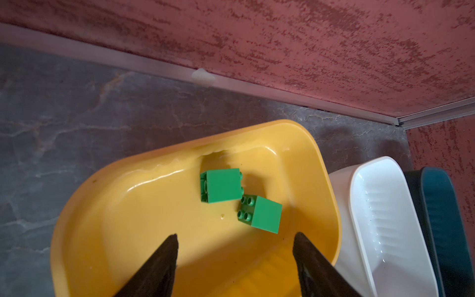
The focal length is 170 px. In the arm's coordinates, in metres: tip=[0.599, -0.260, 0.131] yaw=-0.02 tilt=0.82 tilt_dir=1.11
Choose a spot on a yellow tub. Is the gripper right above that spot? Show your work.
Yellow tub: pixel (137, 202)
Where the gripper would land: (194, 219)
Offset right in the image ≈ -0.057 m
Offset up in the image ≈ 0.019 m
Image right, in the arm's axes = (cos(yaw), sin(yaw)) = (cos(-0.02), sin(-0.02)) = (1.000, -0.020)
Image up, in the arm's axes = (-sin(yaw), cos(yaw)) = (0.020, 1.000)
Move = offset right × image right + offset up × image up = -0.057 × (1.000, -0.020) + 0.019 × (0.020, 1.000) = (-0.057, 0.020) m
Target = tip + move = (0.599, -0.260) + (-0.057, 0.020) = (0.542, -0.240) m
Distance to move = √((-0.057)² + 0.020²) = 0.060 m
Lined up (within 0.02 m)? 0.060 ≥ 0.02, so no
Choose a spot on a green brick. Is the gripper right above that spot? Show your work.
Green brick: pixel (259, 212)
Where the gripper would land: (194, 219)
Offset right in the image ≈ 0.067 m
Offset up in the image ≈ 0.006 m
Image right, in the arm's axes = (cos(yaw), sin(yaw)) = (cos(-0.02), sin(-0.02)) = (1.000, -0.020)
Image up, in the arm's axes = (-sin(yaw), cos(yaw)) = (0.020, 1.000)
Move = offset right × image right + offset up × image up = 0.067 × (1.000, -0.020) + 0.006 × (0.020, 1.000) = (0.067, 0.005) m
Target = tip + move = (0.599, -0.260) + (0.067, 0.005) = (0.666, -0.255) m
Distance to move = √(0.067² + 0.005²) = 0.067 m
Lined up (within 0.02 m)? 0.067 ≥ 0.02, so no
